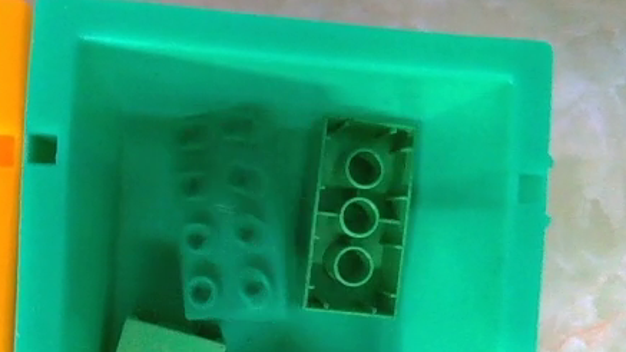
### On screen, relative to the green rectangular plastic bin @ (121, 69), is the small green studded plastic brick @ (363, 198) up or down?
down

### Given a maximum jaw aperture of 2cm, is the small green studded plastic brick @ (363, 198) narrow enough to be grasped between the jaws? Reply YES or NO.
NO

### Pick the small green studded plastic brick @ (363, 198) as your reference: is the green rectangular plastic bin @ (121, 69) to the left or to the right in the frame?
left

